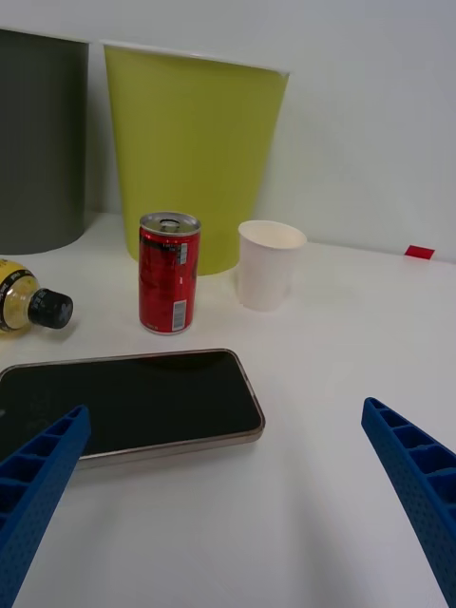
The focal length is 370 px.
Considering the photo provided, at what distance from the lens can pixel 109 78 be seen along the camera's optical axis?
371 millimetres

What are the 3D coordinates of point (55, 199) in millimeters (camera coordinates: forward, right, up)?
(436, -201, 124)

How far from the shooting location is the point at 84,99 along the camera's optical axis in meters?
0.42

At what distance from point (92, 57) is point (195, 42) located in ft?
0.44

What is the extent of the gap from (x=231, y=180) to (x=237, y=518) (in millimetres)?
320

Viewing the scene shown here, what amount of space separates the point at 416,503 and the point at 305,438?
0.18 metres

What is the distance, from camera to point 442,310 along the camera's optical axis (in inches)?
18.65

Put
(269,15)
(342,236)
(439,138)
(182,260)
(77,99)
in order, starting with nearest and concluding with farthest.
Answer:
(182,260), (77,99), (269,15), (439,138), (342,236)

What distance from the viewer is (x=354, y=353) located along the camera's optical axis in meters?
0.37

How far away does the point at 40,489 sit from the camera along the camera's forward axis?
101mm

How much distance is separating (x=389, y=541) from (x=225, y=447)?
0.375 ft

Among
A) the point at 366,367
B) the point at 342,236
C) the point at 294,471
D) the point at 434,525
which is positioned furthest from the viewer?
the point at 342,236

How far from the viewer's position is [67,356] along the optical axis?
315 mm

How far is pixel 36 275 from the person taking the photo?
412 mm

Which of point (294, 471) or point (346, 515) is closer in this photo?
point (346, 515)

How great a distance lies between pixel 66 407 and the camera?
0.737 ft

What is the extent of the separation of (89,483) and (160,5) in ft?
1.73

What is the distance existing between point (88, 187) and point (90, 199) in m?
0.02

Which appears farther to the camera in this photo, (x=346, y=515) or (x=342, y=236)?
(x=342, y=236)

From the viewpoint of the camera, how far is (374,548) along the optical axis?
0.710 ft

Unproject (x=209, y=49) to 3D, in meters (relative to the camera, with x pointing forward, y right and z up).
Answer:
(0.474, -0.022, 0.328)

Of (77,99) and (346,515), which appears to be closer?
(346,515)

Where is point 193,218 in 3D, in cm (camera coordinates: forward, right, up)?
(33.1, -3.0, 7.6)
